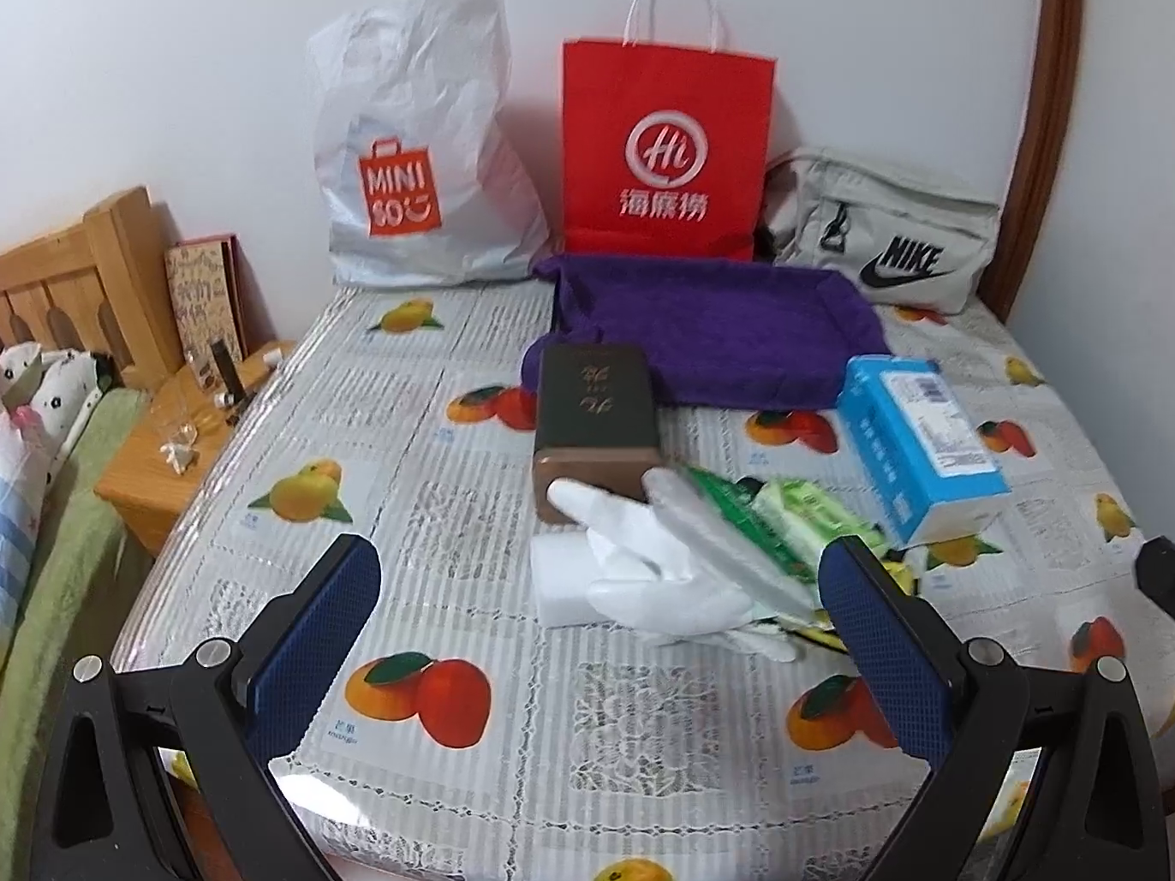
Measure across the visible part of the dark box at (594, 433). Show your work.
Physical size ≈ 7.7 cm
Edge pixels: (535, 429), (659, 439)
Size in pixels = √((659 − 535)² + (439 − 429)²) = 124 px
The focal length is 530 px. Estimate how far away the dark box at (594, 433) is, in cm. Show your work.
Distance from the camera = focal length × physical size / size in pixels = 530 × 7.7 / 124 = 32.9 cm
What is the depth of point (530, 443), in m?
0.40
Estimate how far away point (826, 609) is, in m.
0.10
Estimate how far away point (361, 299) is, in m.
0.56
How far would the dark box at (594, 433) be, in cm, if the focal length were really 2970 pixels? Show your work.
Distance from the camera = focal length × physical size / size in pixels = 2970 × 7.7 / 124 = 184.4 cm
